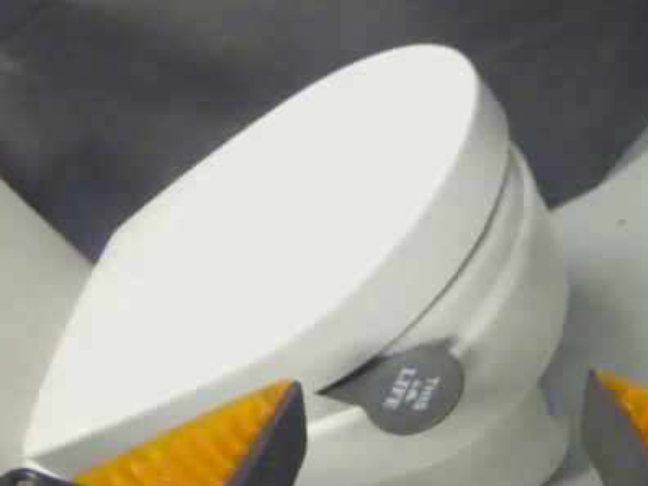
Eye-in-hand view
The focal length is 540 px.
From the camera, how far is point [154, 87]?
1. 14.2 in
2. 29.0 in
2.
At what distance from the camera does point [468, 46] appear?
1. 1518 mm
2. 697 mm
2.
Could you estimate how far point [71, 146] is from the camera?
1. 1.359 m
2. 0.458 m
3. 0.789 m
3.
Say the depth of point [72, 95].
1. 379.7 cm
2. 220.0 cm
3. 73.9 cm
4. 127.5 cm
3.
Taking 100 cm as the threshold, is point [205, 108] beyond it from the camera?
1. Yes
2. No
2.
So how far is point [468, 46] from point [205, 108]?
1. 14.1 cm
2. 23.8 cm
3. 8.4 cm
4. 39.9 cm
4.
